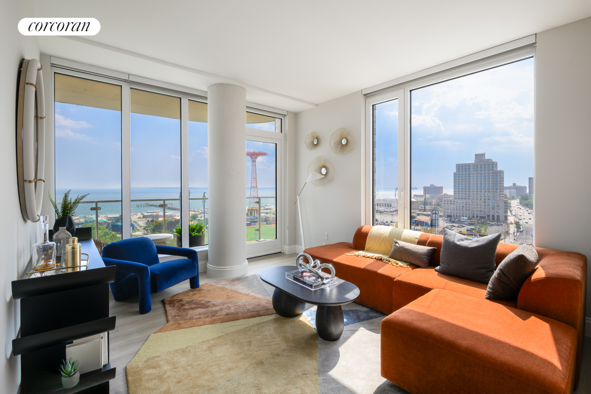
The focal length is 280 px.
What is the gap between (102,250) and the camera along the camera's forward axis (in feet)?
10.4

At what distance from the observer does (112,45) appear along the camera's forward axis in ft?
9.52

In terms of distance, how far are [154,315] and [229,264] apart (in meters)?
1.30

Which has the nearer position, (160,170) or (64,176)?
(64,176)

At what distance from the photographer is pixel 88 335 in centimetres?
152

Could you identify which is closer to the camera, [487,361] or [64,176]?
[487,361]

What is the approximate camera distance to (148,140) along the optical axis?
380 cm

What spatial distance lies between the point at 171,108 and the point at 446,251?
399 cm

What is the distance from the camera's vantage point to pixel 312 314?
2.78 metres

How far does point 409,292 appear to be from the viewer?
101 inches

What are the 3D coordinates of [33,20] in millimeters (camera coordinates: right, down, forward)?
(-1926, -1297, 2039)

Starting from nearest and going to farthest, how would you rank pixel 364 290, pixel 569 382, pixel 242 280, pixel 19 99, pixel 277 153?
pixel 569 382 → pixel 19 99 → pixel 364 290 → pixel 242 280 → pixel 277 153

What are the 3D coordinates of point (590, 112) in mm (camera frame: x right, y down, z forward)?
(2585, -736, 2426)

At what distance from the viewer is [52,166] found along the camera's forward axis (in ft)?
10.3

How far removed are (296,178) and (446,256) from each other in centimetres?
317

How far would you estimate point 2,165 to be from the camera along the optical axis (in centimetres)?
132

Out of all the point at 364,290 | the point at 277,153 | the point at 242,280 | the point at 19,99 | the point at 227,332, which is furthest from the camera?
the point at 277,153

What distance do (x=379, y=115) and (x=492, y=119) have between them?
1501 mm

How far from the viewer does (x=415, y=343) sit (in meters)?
1.67

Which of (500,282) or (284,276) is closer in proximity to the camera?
(500,282)

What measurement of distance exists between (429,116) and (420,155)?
51 centimetres

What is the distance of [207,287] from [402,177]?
118 inches

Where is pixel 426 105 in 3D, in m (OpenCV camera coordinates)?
(1.72, -1.20, 3.64)
